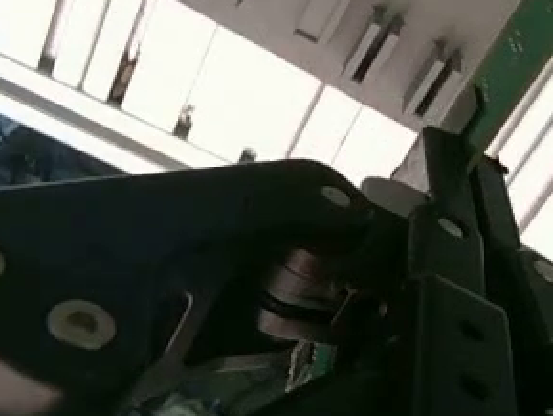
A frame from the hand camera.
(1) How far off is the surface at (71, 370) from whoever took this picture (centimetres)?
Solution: 7.4 centimetres
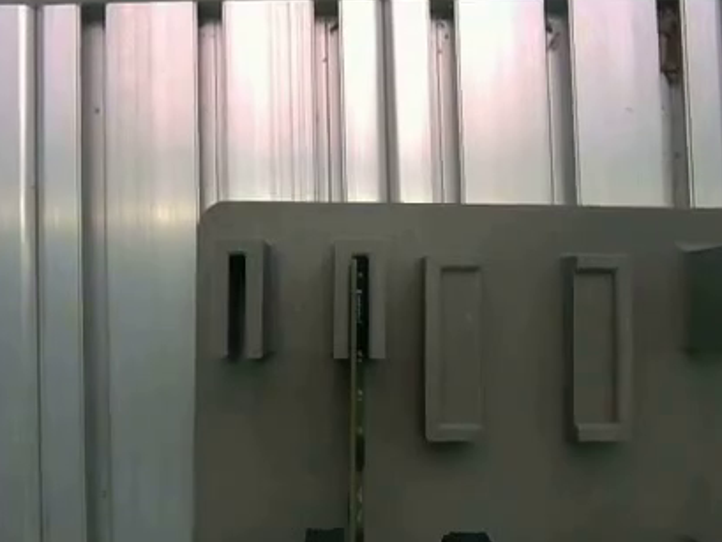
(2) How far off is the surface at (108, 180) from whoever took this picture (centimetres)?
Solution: 23.4 centimetres
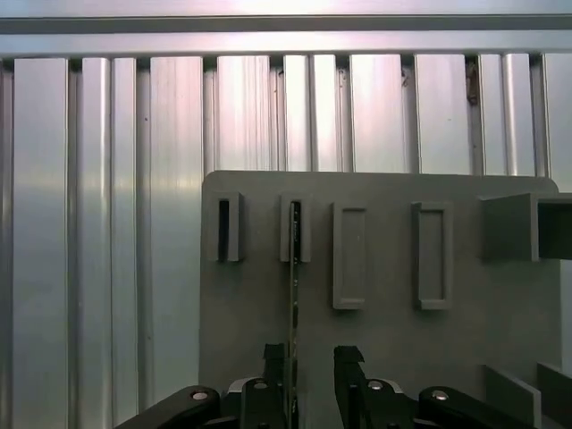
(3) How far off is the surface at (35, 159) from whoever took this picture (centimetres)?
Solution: 20.6 centimetres
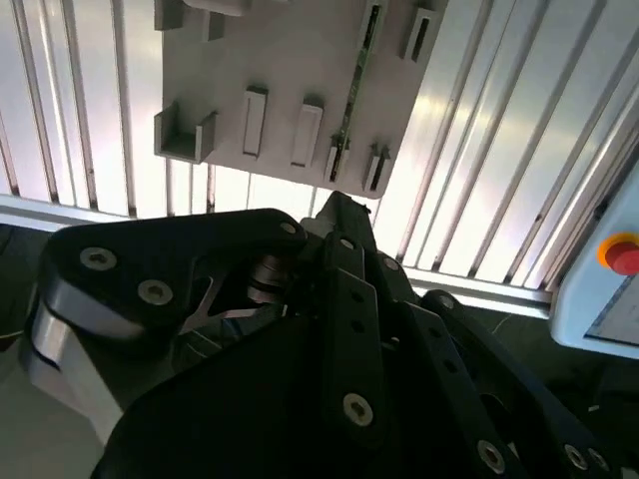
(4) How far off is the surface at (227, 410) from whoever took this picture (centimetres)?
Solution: 6.3 centimetres
